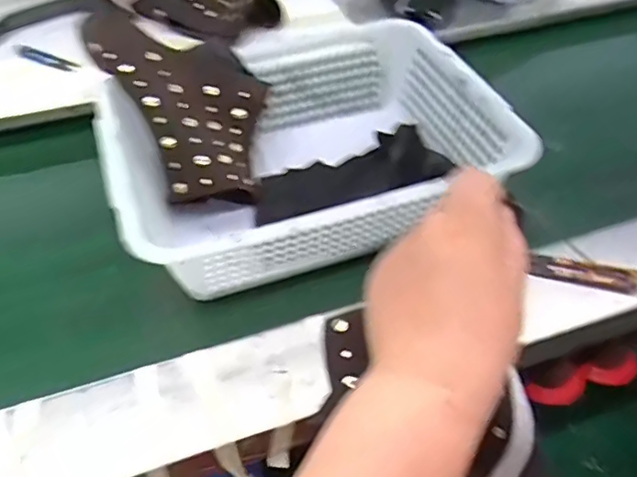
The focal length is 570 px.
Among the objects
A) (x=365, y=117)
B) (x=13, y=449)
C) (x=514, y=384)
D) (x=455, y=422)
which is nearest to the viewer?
(x=455, y=422)

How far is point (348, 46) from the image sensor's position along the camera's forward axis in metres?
0.705

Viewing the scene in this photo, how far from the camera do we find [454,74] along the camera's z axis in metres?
0.628

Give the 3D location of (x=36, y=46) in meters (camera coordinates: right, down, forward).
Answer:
(-0.396, -0.270, 0.805)

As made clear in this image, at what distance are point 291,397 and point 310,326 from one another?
67 millimetres

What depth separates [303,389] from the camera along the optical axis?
45.8cm

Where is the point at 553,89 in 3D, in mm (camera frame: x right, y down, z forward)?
(432, -275, 1058)

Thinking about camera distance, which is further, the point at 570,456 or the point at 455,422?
the point at 570,456

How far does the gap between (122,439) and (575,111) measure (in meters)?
0.976

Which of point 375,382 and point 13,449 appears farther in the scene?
point 13,449

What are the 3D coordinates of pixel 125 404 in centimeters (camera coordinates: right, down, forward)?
(-15.3, 13.1, 45.5)

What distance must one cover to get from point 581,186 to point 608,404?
493 mm

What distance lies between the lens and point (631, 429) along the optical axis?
1074mm

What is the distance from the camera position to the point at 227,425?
442 mm

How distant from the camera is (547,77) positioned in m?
1.033

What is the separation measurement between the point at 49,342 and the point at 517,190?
47.01 inches

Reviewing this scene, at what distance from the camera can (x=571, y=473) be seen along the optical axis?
1164 mm

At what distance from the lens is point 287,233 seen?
49.1 cm

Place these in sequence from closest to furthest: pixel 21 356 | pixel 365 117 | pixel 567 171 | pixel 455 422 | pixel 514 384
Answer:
pixel 455 422 → pixel 514 384 → pixel 21 356 → pixel 365 117 → pixel 567 171

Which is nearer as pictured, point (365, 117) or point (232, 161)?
point (232, 161)

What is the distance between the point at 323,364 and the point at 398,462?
0.812 ft

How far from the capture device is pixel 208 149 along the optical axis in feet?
1.970

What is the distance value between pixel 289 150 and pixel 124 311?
10.38 inches
